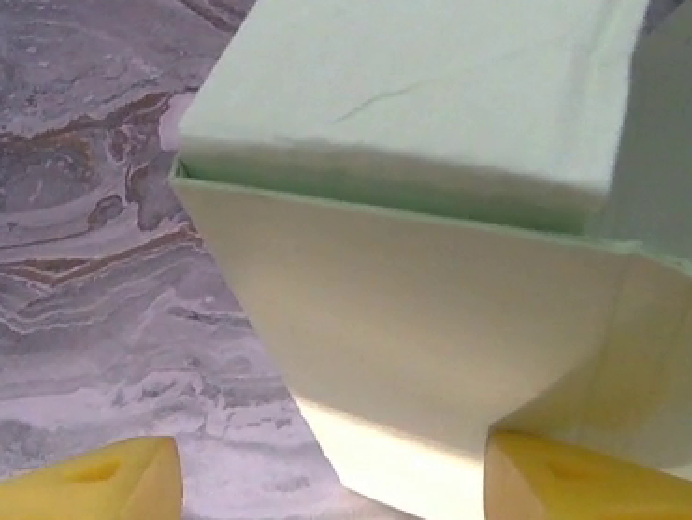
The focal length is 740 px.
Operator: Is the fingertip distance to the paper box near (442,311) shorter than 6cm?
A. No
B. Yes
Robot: B
